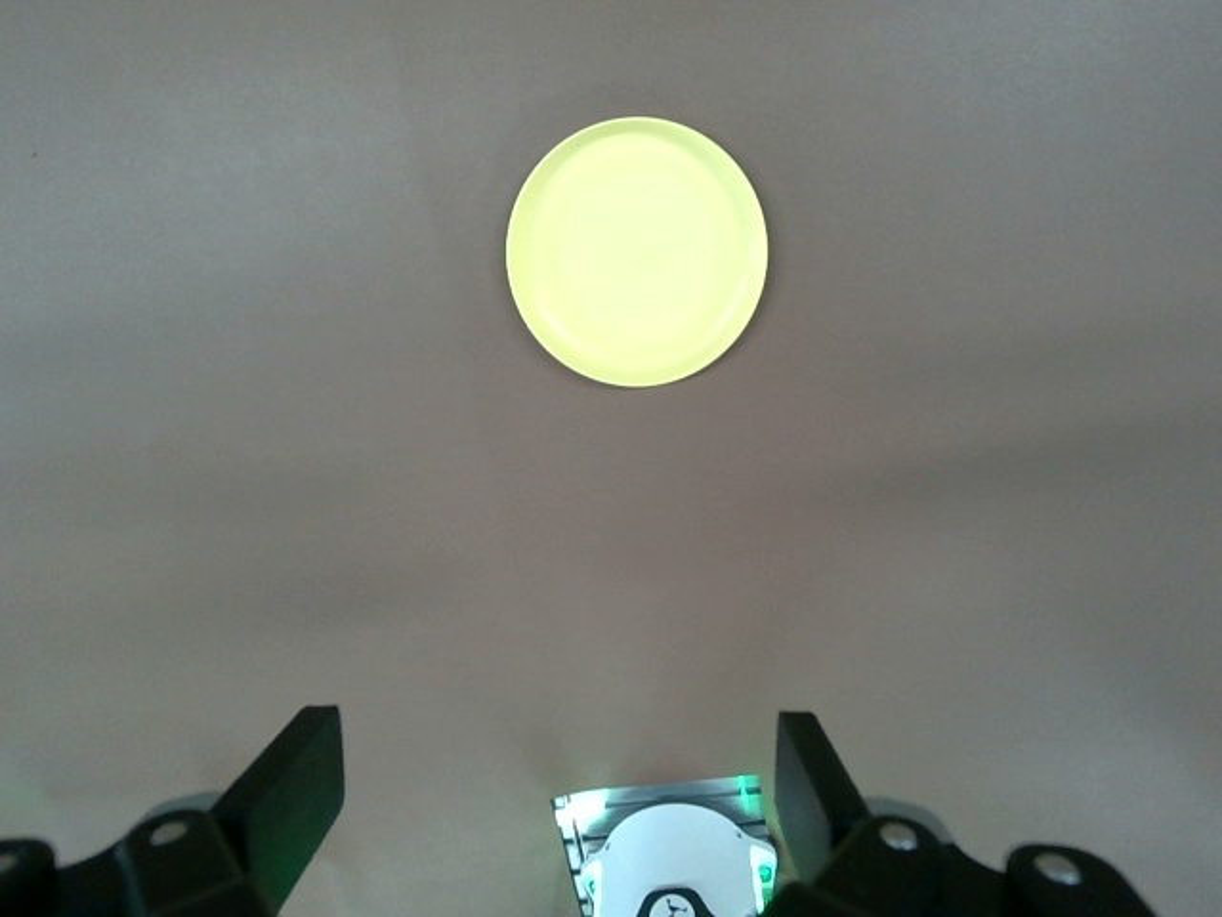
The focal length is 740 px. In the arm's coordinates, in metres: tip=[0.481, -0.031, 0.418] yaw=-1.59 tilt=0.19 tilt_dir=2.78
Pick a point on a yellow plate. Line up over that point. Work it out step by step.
Yellow plate: pixel (638, 234)
Going straight down, the gripper lands at: (630, 381)
Error right in the image ≈ 0.007 m
Error up in the image ≈ 0.106 m
Image right, in the arm's axes = (cos(yaw), sin(yaw)) = (cos(-1.59), sin(-1.59)) = (-0.019, -1.000)
Image up, in the arm's axes = (-sin(yaw), cos(yaw)) = (1.000, -0.019)
Move = error right × image right + error up × image up = 0.007 × (-0.019, -1.000) + 0.106 × (1.000, -0.019) = (0.106, -0.009) m
Target = tip + move = (0.481, -0.031) + (0.106, -0.009) = (0.587, -0.040) m
Length of the move = √(0.106² + (-0.009)²) = 0.106 m
Lined up to begin with (within 0.02 m)? 0.106 ≥ 0.02, so no
